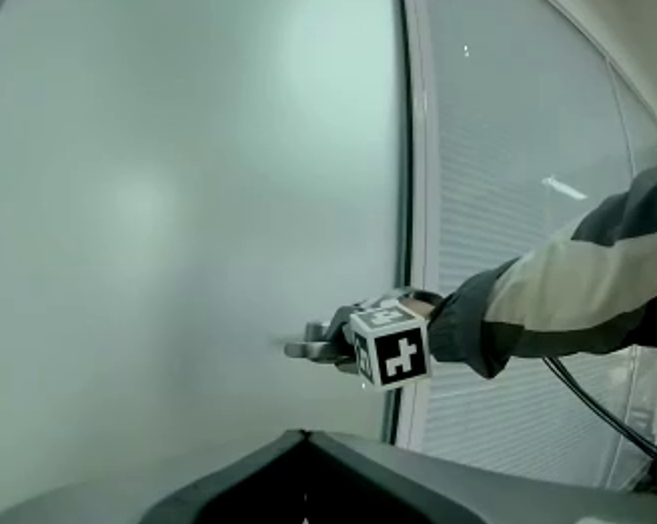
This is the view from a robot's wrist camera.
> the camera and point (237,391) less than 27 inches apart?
Yes.
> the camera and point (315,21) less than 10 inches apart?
No.
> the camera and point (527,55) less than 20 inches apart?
No.
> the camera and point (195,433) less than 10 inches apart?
No.
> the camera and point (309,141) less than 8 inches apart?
No.
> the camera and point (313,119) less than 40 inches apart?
Yes.
